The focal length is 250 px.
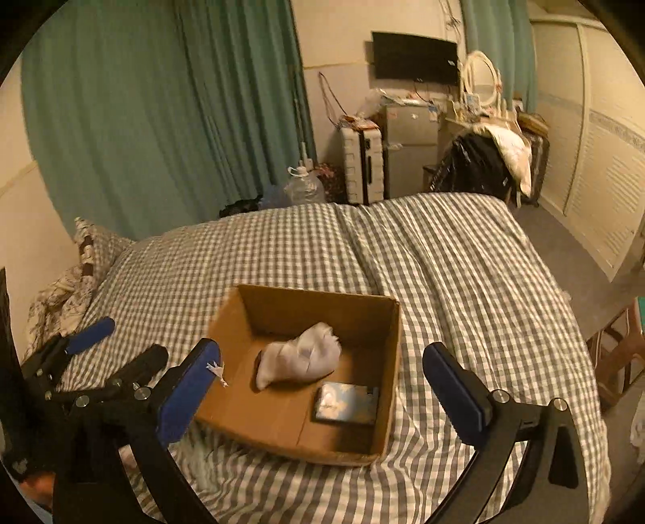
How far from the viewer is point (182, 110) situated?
4.485ft

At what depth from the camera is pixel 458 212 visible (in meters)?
0.520

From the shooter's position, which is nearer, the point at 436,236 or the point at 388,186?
the point at 436,236

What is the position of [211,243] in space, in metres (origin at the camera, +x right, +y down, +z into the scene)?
(-0.277, -0.067, 0.577)

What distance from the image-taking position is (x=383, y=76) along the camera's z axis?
1.462m

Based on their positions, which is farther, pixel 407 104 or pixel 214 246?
pixel 407 104

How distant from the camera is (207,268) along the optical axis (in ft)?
1.686

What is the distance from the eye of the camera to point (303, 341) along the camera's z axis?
0.294 m

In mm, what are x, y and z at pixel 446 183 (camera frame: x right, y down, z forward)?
(618, -433, 1070)

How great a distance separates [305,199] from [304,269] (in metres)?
1.184

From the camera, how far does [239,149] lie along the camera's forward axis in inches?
75.99

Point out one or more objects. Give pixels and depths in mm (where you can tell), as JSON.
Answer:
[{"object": "suitcase", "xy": [363, 165], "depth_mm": 1626}, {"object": "open cardboard box", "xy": [318, 296], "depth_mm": 303}, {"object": "pillow", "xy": [96, 246]}, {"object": "wooden chair", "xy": [621, 355]}, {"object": "small flat blue patterned packet", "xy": [346, 403], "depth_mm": 271}, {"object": "crumpled white cloth", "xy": [300, 356], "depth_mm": 285}]

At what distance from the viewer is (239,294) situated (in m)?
0.330

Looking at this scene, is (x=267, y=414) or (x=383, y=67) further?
(x=383, y=67)

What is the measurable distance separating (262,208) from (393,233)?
1.496 metres

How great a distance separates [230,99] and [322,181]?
1100 mm

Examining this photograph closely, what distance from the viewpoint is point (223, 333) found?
0.301 meters

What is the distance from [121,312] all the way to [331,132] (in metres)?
1.957
